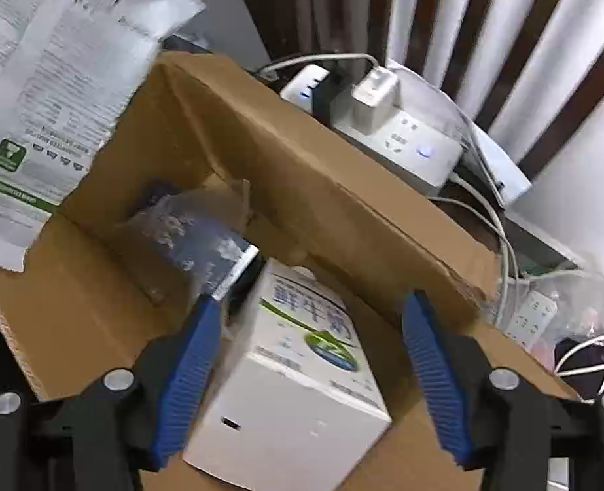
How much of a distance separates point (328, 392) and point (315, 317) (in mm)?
86

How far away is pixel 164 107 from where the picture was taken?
32.4cm

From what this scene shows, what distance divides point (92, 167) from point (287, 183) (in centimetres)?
17.0

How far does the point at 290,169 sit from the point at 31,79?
17.2cm

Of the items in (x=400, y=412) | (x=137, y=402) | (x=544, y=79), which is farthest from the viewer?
(x=544, y=79)

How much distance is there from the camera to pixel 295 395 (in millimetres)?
158

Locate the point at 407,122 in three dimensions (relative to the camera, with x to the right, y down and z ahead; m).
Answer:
(0.120, -0.139, 0.432)

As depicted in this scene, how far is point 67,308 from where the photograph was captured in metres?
0.203

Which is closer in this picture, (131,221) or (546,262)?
(131,221)

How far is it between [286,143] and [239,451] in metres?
0.181

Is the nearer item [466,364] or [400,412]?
[466,364]

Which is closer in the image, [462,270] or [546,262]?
[462,270]

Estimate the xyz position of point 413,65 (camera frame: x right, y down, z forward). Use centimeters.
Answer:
(11.8, -18.8, 38.4)

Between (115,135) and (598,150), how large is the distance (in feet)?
2.053

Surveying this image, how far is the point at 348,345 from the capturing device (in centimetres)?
22.9

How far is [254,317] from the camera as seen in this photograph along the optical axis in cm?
20.5

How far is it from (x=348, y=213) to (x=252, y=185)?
0.418 feet

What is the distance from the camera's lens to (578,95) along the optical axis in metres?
0.264

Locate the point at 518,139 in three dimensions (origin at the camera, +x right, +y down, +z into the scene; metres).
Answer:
(0.236, -0.111, 0.381)

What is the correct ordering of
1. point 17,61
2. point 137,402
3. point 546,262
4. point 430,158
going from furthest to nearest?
point 546,262 → point 430,158 → point 17,61 → point 137,402

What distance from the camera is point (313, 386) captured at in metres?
0.159

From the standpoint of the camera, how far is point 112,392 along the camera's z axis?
75 millimetres

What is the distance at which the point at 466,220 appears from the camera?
0.422m
